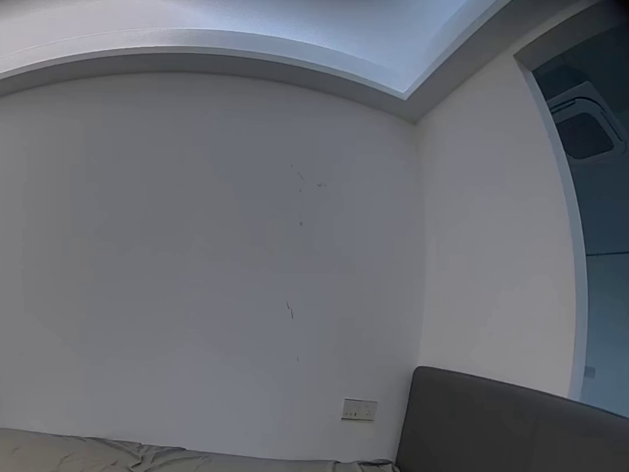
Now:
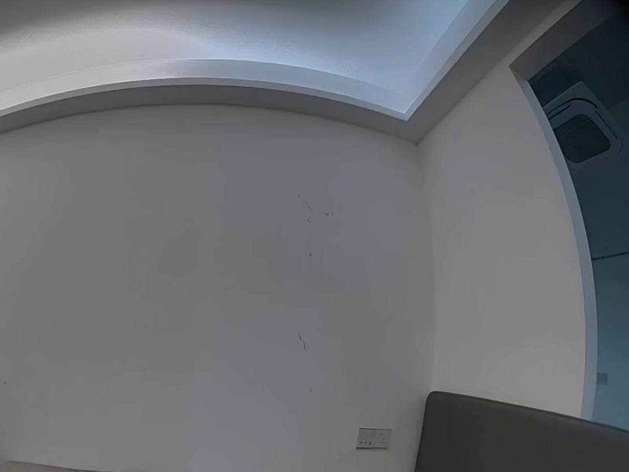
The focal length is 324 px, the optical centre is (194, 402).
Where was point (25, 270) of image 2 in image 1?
[12, 234]
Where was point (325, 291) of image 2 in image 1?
[314, 260]
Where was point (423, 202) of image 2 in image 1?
[417, 179]
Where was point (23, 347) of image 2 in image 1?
[7, 311]
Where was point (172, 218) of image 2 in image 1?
[162, 183]
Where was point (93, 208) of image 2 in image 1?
[82, 173]
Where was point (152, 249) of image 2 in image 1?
[141, 213]
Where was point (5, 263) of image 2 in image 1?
out of view
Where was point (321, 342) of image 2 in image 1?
[309, 311]
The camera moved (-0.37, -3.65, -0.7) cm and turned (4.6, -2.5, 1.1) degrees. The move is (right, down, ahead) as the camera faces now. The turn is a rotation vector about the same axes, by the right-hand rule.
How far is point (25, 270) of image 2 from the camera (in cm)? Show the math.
In image 1: (12, 234)
Lens distortion: too large to triangulate
Depth ≈ 133.2 cm
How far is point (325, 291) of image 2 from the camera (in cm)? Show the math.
In image 1: (314, 260)
Lens distortion: too large to triangulate
Depth ≈ 126.3 cm
